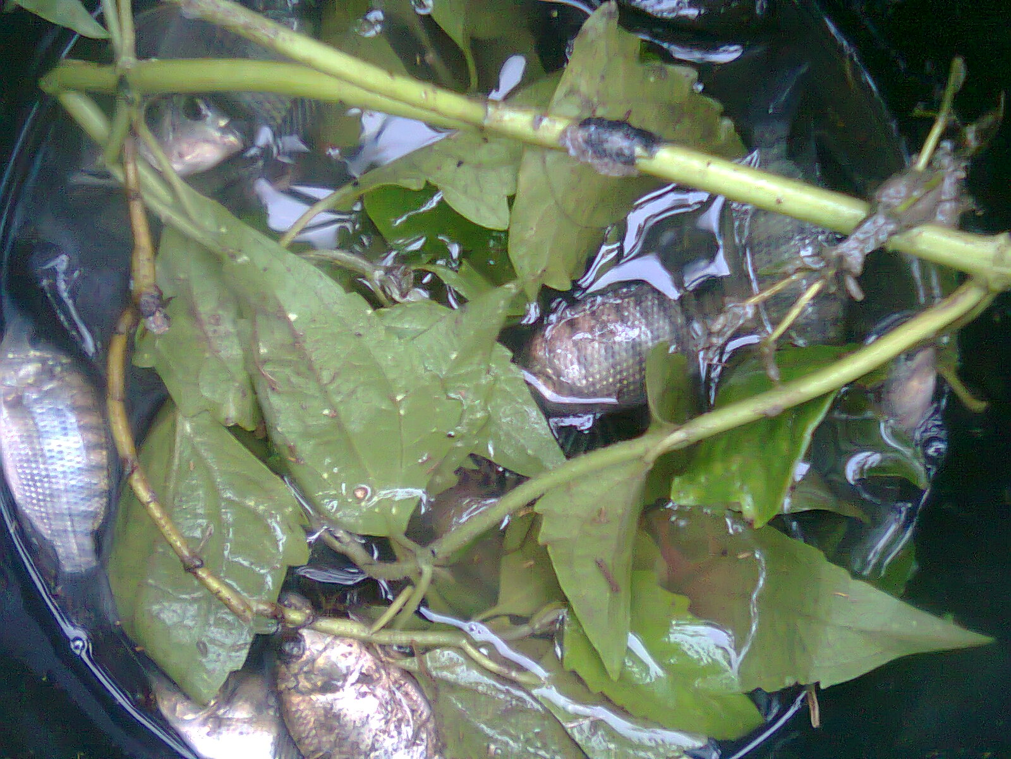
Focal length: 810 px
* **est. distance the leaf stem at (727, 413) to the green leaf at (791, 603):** 8.1 cm
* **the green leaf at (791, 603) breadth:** 5.0 cm
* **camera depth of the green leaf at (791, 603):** 26.1 cm
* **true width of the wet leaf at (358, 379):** 8.1 cm
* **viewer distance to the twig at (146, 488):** 24.2 cm
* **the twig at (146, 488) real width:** 0.5 cm
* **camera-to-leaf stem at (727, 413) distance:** 21.9 cm
